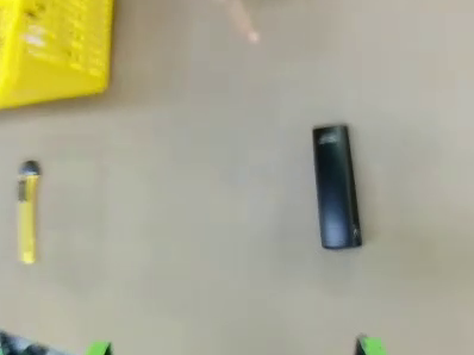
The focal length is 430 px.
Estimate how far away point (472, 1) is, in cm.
33.8
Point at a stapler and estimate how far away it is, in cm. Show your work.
Location: (335, 187)
Edge pixels: (330, 125), (342, 249)
Apparent span = sqrt((342 - 330)**2 + (249 - 125)**2) = 125 px
Physical span ~ 11.0 cm
Distance = focal length * physical span / apparent span = 430 * 11.0 / 125 = 37.8 cm
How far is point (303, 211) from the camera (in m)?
0.426
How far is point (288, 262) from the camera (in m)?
0.437
